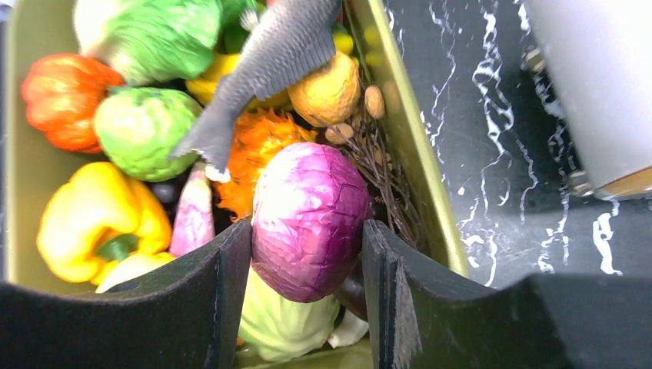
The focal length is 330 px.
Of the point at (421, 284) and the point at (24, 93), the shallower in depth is the point at (421, 284).
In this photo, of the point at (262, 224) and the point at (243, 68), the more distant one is the point at (243, 68).
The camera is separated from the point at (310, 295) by 13.9 cm.
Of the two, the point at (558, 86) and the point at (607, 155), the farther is the point at (558, 86).
